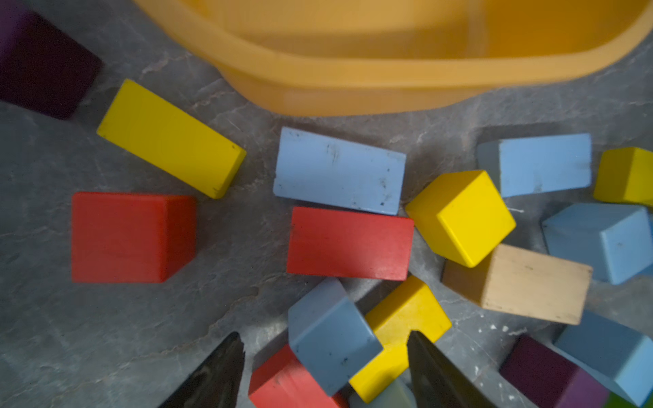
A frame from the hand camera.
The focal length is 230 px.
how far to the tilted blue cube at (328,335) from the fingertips 2mm
